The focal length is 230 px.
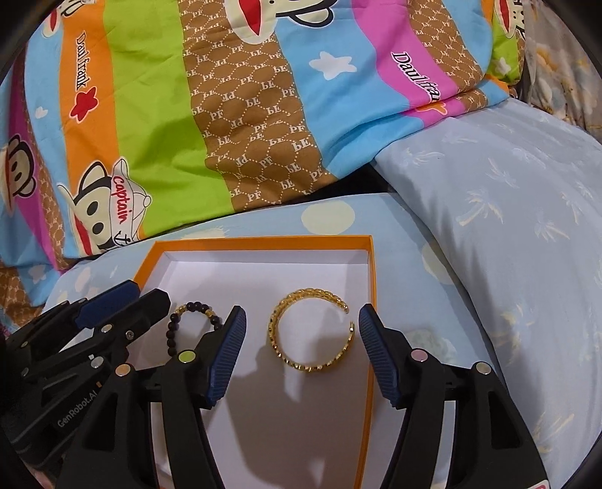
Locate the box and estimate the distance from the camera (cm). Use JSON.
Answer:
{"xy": [263, 242], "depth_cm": 17.9}

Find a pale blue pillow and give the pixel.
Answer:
[507,225]

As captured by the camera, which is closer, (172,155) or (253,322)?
(253,322)

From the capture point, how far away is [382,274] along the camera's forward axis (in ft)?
0.56

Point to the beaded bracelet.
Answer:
(171,331)

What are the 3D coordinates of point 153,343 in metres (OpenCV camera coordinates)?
(-0.130, 0.079, 0.163)

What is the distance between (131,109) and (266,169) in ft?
0.85

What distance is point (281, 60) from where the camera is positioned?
24.1 centimetres

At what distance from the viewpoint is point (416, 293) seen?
0.15 meters

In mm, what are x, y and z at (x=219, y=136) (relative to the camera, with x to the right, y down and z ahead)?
(-112, -158, 274)

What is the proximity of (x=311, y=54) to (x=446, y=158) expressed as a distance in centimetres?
23.7

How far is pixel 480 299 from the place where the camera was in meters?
0.12

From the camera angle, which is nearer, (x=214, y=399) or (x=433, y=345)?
(x=214, y=399)

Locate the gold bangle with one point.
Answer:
(272, 331)

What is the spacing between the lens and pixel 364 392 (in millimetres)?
119

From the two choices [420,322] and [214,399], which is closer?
[214,399]

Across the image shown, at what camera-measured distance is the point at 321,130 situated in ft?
0.76

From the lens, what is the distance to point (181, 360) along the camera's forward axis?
70mm

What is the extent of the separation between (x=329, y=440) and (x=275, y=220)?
19.7cm

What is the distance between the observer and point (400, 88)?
0.24 m

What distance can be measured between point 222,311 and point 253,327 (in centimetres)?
3.2
